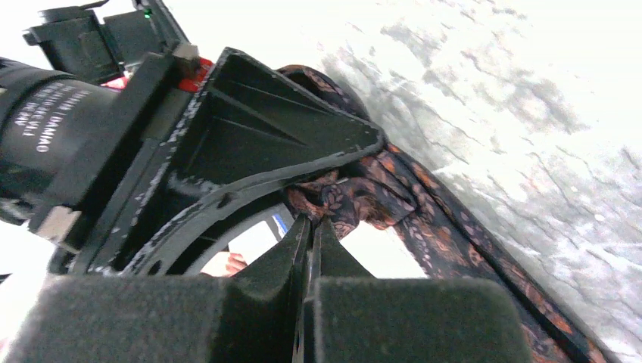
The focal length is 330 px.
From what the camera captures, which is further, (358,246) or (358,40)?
(358,246)

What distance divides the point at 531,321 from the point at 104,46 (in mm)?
494

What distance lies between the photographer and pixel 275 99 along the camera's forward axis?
14.8 centimetres

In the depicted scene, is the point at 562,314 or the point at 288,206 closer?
the point at 562,314

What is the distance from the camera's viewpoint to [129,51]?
417 mm

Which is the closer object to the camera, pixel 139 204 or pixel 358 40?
pixel 139 204

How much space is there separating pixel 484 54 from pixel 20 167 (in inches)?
6.52

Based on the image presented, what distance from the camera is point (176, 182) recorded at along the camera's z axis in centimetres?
11.8

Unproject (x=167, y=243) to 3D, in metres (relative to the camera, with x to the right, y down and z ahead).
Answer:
(-0.052, 0.021, 0.107)

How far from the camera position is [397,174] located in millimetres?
152

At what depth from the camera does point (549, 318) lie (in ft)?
0.392

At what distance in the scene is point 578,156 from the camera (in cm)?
9.4

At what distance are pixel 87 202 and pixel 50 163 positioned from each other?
0.031 m

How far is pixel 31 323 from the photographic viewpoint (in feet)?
0.100

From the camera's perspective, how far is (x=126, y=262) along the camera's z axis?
102 mm

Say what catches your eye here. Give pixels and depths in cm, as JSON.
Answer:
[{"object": "black motor housing", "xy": [53, 113], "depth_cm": 11.9}]

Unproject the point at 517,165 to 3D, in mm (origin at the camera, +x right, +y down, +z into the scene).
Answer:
(65, -5, 111)
